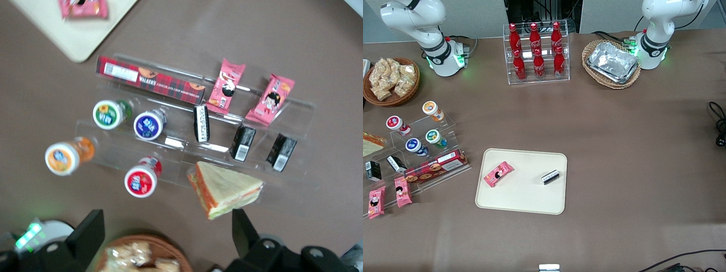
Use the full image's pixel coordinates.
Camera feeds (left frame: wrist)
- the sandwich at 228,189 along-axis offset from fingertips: 219 millimetres
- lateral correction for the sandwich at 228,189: Right
